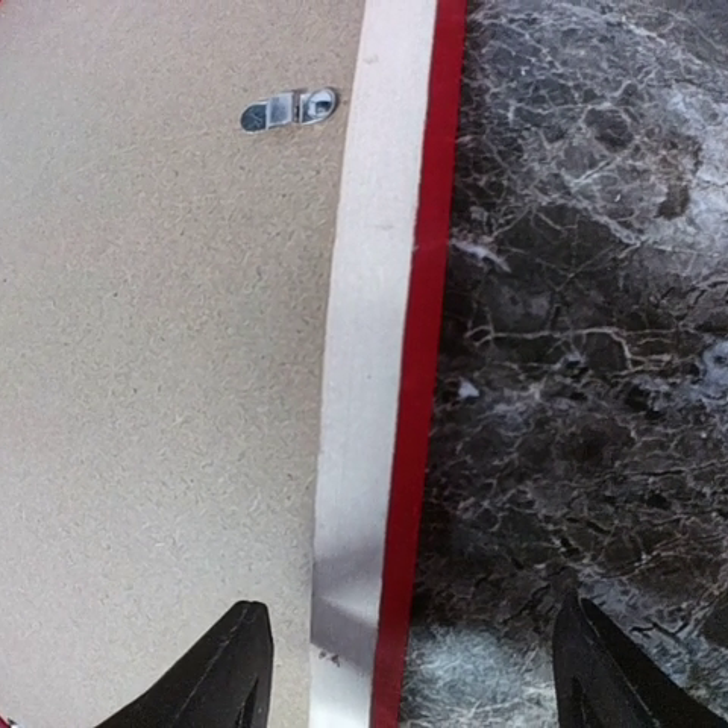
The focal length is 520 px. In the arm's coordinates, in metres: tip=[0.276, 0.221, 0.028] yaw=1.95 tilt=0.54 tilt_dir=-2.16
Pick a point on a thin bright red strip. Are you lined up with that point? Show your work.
Thin bright red strip: pixel (429, 258)
Going straight down, the gripper lands at: (437, 593)
Gap right in the image ≈ 0.002 m
Gap up in the image ≈ 0.072 m
Image right, in the arm's axes = (cos(yaw), sin(yaw)) = (cos(1.95), sin(1.95)) = (-0.370, 0.929)
Image up, in the arm's axes = (-sin(yaw), cos(yaw)) = (-0.929, -0.370)
Move = gap right × image right + gap up × image up = 0.002 × (-0.370, 0.929) + 0.072 × (-0.929, -0.370) = (-0.068, -0.025) m
Goal = tip + move = (0.276, 0.221) + (-0.068, -0.025) = (0.208, 0.196) m
Length of the move = √((-0.068)² + (-0.025)²) = 0.072 m
Lined up (within 0.02 m)? 0.072 ≥ 0.02, so no
